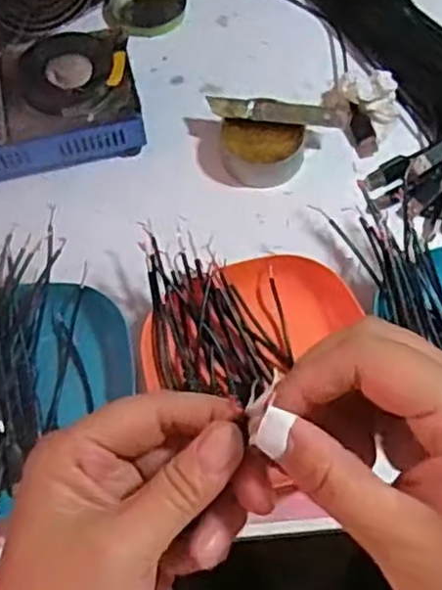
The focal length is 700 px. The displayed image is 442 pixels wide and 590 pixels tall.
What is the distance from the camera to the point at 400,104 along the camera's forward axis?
52.6 centimetres

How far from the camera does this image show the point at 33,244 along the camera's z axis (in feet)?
1.47

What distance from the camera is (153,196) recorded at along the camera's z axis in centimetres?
51.5

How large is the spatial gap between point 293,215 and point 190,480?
0.947 ft

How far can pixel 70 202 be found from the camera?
1.684ft

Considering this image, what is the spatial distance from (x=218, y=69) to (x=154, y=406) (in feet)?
1.27

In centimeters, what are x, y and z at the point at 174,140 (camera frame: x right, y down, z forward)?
(-3.6, -12.0, 53.6)

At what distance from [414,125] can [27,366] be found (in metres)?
0.33

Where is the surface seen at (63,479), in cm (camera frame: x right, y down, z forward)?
(-5.5, 6.4, 24.8)

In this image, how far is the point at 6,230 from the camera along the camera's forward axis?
46.1 cm

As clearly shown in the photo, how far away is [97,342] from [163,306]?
5.3 centimetres

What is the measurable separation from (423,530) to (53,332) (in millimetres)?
296

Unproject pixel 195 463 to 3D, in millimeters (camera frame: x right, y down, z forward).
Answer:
(-9, 59, 249)

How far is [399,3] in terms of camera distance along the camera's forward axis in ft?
1.94

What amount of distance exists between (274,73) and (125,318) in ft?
0.81

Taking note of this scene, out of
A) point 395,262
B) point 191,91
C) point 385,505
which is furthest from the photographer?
point 191,91

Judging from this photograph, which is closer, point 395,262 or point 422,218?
point 395,262

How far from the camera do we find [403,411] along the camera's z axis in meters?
0.22

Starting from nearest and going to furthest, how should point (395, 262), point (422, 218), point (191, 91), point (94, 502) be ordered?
point (94, 502), point (395, 262), point (422, 218), point (191, 91)

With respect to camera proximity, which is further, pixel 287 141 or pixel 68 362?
pixel 287 141

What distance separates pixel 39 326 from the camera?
45.0 centimetres

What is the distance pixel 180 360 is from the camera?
44.1 cm

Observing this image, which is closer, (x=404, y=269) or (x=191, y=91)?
(x=404, y=269)
